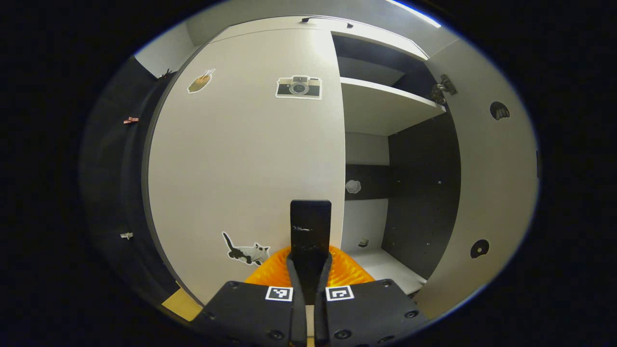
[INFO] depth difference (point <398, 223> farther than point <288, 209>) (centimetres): 24
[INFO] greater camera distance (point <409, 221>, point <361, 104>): point <409, 221>
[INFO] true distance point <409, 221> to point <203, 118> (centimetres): 49
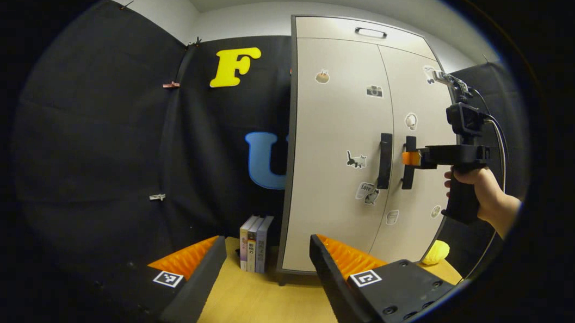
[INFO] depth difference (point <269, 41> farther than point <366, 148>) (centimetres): 41
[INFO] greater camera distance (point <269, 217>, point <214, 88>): point <214, 88>
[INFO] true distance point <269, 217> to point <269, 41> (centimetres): 111
